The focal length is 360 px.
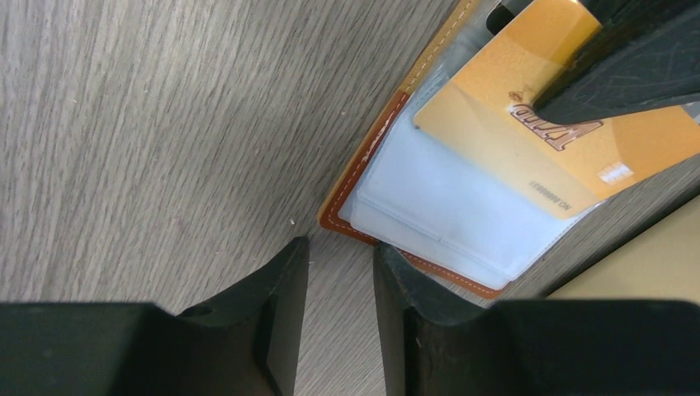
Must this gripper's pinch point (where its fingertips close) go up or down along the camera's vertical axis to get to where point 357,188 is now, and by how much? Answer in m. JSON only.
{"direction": "up", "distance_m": 0.023}

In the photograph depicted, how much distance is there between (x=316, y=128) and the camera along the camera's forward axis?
12.4 centimetres

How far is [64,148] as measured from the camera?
117mm

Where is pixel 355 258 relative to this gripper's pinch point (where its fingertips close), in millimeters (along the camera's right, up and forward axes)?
(7, -7, 9)

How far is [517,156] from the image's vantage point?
0.126 meters

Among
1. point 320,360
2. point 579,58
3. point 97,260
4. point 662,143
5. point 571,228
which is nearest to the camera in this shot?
point 579,58

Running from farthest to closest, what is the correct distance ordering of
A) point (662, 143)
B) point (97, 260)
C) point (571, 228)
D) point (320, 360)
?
point (320, 360), point (571, 228), point (97, 260), point (662, 143)

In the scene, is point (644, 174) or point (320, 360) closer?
point (644, 174)

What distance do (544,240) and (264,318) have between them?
0.414 feet

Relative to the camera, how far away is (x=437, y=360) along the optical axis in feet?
0.174

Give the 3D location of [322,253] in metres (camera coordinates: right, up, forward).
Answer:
(-0.010, -0.022, 0.155)

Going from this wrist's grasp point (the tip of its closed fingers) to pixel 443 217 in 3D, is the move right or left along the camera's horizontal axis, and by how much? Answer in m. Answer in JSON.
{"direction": "right", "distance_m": 0.041}

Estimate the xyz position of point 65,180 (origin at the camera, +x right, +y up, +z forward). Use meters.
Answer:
(-0.098, 0.008, 0.123)

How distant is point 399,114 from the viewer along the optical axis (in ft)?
0.403

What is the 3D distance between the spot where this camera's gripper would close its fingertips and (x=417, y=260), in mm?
33

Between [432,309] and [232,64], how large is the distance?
91 mm

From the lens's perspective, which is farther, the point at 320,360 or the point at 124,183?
the point at 320,360

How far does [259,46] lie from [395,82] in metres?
0.045

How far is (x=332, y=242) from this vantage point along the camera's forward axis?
15.2 cm

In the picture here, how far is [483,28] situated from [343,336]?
0.152 metres

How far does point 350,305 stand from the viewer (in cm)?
17.4

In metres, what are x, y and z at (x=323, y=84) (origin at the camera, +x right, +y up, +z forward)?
(-0.007, 0.039, 0.117)

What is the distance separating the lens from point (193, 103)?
0.115 meters

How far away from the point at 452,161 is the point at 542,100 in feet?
0.112

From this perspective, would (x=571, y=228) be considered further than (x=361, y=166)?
Yes

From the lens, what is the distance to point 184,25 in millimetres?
103

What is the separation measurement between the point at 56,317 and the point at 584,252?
0.203 metres
